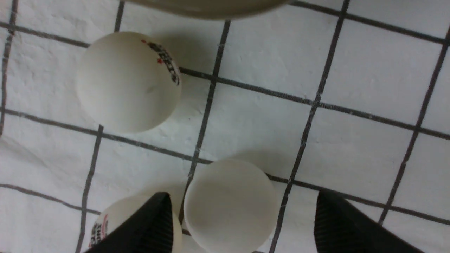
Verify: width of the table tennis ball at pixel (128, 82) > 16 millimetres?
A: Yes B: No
A
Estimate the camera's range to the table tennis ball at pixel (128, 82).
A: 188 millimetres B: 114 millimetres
B
